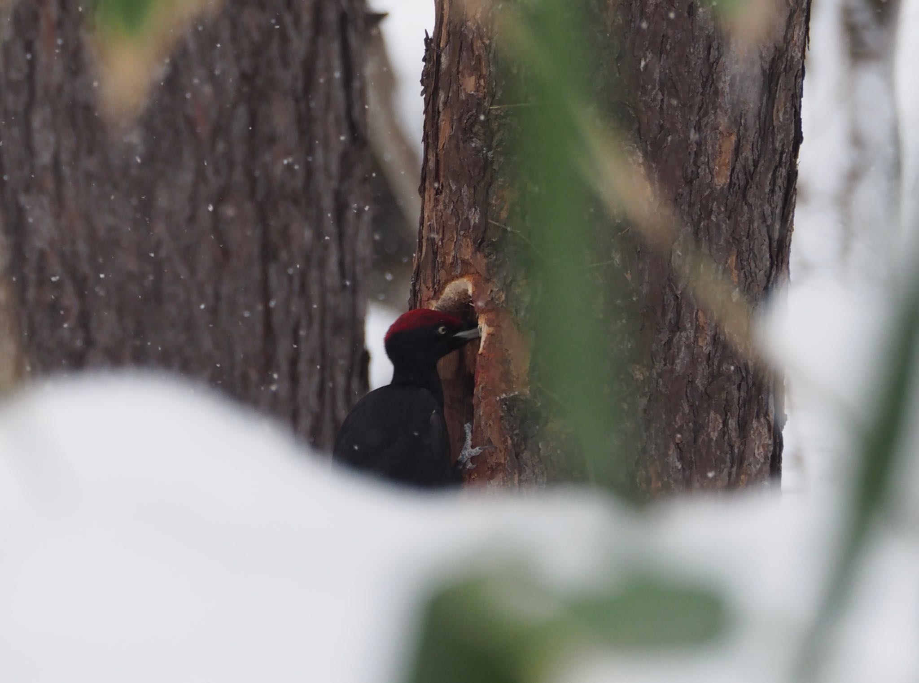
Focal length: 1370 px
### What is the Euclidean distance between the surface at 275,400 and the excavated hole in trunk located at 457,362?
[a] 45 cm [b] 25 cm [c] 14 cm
[b]

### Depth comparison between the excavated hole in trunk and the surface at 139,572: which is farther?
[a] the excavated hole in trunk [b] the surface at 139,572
[a]

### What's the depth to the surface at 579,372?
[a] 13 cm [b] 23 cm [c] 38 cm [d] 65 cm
[d]

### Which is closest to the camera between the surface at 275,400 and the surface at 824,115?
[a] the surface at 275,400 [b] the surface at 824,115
[a]

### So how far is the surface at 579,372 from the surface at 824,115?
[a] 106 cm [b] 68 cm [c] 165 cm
[c]

